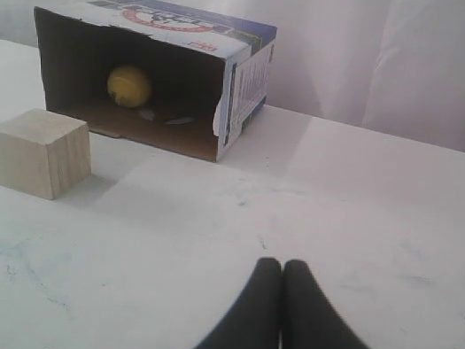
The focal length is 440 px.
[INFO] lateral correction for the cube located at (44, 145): left
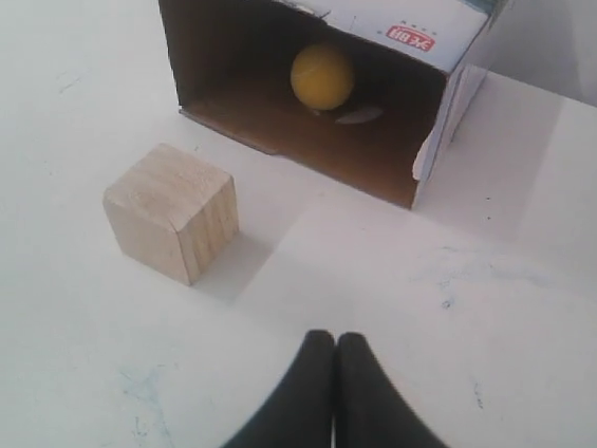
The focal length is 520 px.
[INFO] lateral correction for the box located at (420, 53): right
